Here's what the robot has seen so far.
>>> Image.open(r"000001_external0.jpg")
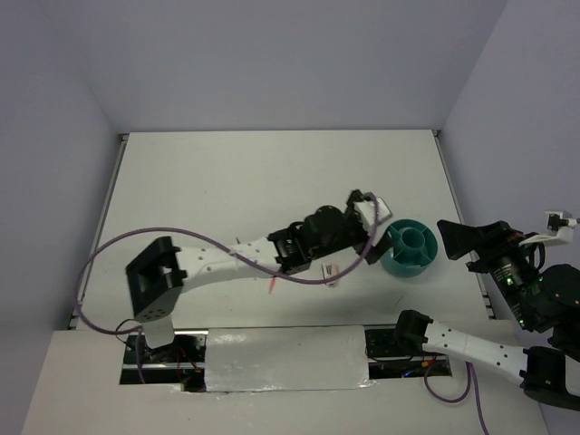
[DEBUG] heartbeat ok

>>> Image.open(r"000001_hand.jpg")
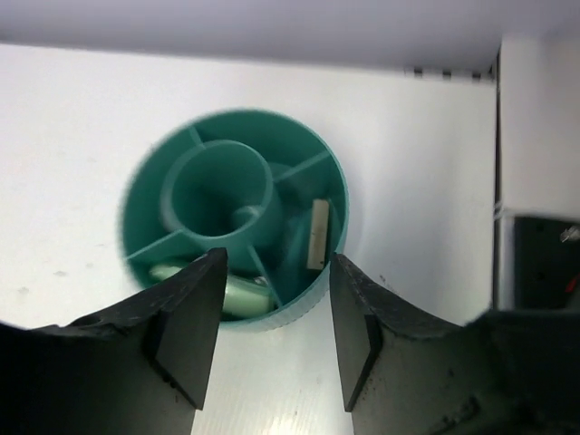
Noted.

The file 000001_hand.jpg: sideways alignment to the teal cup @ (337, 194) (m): 0.04 right
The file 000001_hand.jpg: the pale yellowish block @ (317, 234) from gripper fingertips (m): 0.12
